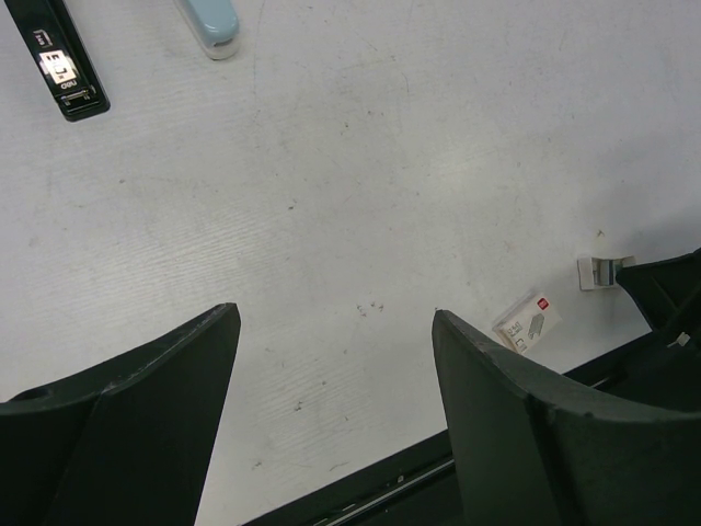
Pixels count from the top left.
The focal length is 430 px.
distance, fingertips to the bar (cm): 27
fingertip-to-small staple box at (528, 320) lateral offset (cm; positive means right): +16
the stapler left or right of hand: left
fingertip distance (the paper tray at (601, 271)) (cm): 35
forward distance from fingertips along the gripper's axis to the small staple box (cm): 12
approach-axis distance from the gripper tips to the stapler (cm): 25
